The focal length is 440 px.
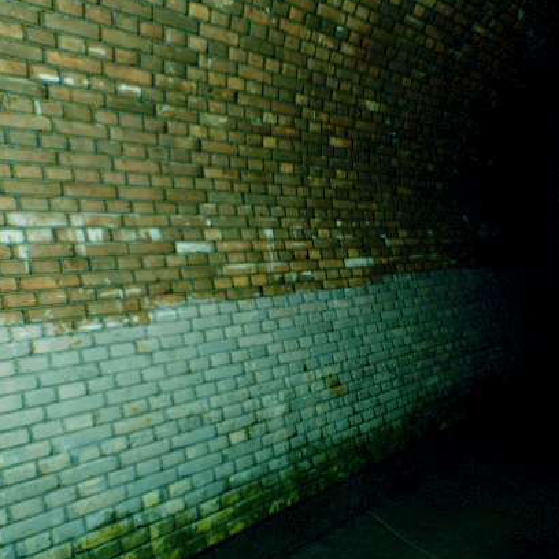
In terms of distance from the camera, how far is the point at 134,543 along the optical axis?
97.9 inches

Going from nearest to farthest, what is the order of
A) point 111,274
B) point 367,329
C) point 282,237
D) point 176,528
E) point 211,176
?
point 176,528
point 111,274
point 211,176
point 282,237
point 367,329

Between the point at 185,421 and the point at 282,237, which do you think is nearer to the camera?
the point at 185,421

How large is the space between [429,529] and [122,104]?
360 cm

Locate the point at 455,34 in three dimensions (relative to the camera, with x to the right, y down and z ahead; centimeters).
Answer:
(179, -241, 453)

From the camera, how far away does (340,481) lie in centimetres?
329

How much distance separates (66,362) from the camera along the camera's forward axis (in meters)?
2.64

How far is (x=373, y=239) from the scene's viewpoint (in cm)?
437

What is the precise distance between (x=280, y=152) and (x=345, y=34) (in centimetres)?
114

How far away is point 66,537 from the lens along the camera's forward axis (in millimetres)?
2345

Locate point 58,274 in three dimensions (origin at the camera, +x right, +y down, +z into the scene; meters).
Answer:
(-1.28, 0.00, 2.77)

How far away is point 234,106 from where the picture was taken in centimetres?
358

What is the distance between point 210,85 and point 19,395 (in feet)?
7.91

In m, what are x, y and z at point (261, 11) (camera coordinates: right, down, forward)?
(-0.10, -1.91, 3.48)

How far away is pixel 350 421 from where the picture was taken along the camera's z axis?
3556 mm

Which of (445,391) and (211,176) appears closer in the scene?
(211,176)

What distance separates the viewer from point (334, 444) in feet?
11.2

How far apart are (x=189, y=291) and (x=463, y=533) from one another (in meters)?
2.62

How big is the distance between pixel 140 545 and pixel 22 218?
2009 mm

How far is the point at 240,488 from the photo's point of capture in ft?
9.52

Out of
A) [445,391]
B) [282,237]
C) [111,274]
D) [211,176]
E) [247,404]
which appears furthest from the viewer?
[445,391]

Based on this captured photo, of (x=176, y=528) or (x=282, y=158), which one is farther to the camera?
(x=282, y=158)

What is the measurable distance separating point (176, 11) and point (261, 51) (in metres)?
0.67
